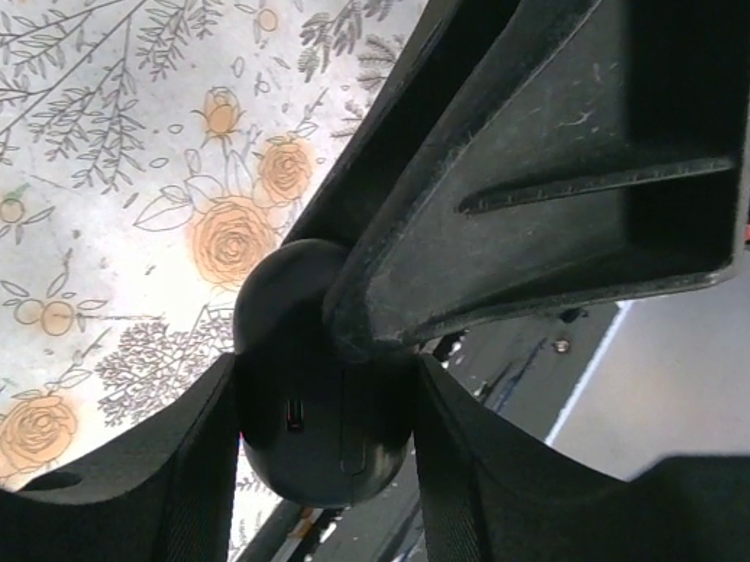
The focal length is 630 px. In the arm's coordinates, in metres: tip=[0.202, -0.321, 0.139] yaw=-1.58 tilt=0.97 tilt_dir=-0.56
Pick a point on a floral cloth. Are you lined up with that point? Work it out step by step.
Floral cloth: at (93, 123)
Going straight down, the gripper lands at: (142, 304)
Offset right in the image ≈ -0.018 m
Offset up in the image ≈ 0.069 m
Image right, in the arm's axes = (cos(yaw), sin(yaw)) = (cos(-1.58), sin(-1.58)) = (-0.009, -1.000)
Image up, in the arm's axes = (-sin(yaw), cos(yaw)) = (1.000, -0.009)
Move = offset right * image right + offset up * image up = -0.018 * (-0.009, -1.000) + 0.069 * (1.000, -0.009) = (0.069, 0.017) m
Goal = tip + move = (0.202, -0.321) + (0.069, 0.017) = (0.271, -0.304) m
Length of the move = sqrt(0.069^2 + 0.017^2) = 0.071 m
Lined up (within 0.02 m)? 0.071 >= 0.02, so no
